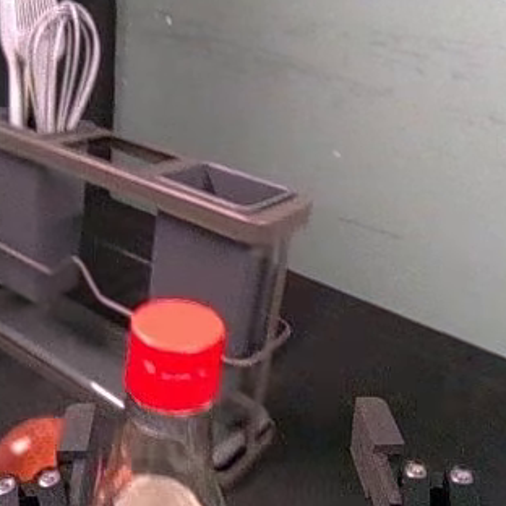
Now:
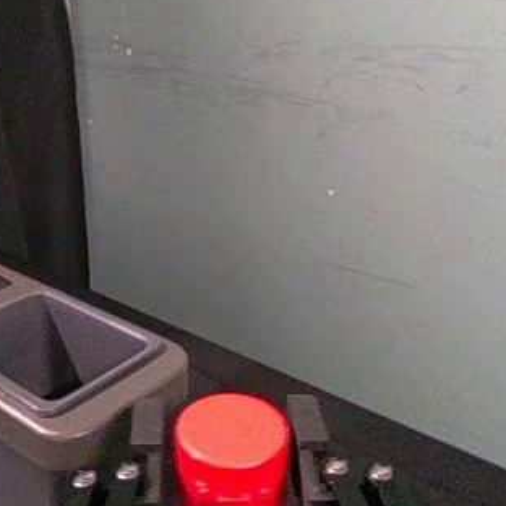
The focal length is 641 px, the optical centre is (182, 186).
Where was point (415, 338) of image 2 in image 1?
[397, 279]
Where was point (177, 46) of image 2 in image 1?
[215, 20]
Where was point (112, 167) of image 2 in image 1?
[142, 122]
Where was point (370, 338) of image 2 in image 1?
[359, 279]
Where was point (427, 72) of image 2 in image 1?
[429, 59]
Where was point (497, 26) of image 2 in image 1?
[489, 27]
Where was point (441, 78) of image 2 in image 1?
[441, 65]
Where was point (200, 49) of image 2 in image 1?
[235, 24]
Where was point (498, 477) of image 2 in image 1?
[468, 346]
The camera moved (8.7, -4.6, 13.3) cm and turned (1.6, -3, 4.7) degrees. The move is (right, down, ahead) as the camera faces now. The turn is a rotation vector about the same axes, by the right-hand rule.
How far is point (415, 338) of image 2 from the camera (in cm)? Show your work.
Match in image 1: (397, 279)
Lens distortion: small
With the camera's turn undone = (397, 279) rotated by (-1.6, 3, -4.7) degrees = (444, 280)
Disparity in y = 280 − 338 = -58 px
Pixels from centre = 280 − 186 = 94 px
Depth = (focal length × move down − pixels from centre × move ahead) ÷ disparity = (641 × (-4.6) − 94 × 13.3) ÷ (-58) = (-2948.6 − 1250.2) ÷ (-58) = -4198.8 ÷ (-58) = 72.4 cm
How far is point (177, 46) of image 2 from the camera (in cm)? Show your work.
Match in image 1: (215, 20)
Lens distortion: small
With the camera's turn undone = (215, 20) rotated by (-1.6, 3, -4.7) degrees = (235, 35)
Disparity in x = 235 − 177 = 58 px
Pixels from centre = 235 − 182 = 53 px
Depth = (focal length × move right − pixels from centre × move ahead) ÷ disparity = (641 × 8.7 − 53 × 13.3) ÷ 58 = (5576.7 − 704.9) ÷ 58 = 4871.8 ÷ 58 = 84.0 cm
